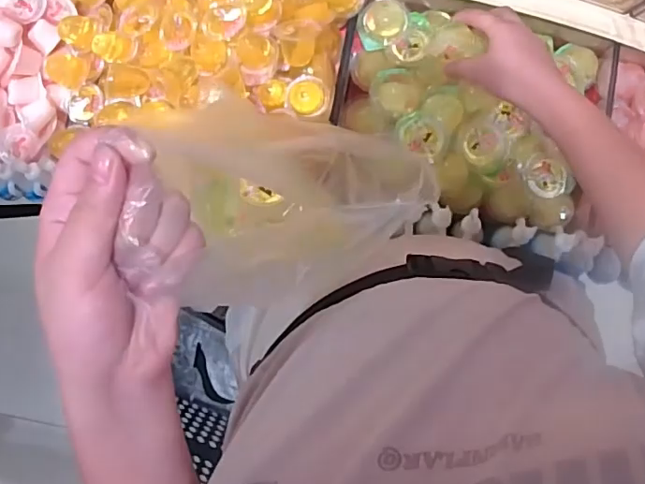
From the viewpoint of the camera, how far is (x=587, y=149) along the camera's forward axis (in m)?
0.44

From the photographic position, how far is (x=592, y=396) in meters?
0.27

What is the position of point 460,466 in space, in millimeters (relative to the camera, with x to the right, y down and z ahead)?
(62, 101, 241)

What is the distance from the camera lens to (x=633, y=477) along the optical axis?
200mm

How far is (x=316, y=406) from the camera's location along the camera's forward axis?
29.2 centimetres

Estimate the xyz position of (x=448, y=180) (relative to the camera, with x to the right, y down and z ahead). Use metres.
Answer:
(0.129, -0.066, 0.590)

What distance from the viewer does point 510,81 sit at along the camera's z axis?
50.7cm

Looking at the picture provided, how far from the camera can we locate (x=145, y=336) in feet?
0.92

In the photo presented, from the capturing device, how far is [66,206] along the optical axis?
24.7 centimetres

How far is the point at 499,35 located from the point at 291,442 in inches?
17.00

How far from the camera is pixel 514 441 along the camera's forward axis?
0.24m

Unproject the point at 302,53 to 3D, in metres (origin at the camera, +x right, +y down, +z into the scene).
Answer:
(-0.025, -0.196, 0.575)

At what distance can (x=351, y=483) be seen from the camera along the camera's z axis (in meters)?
0.24
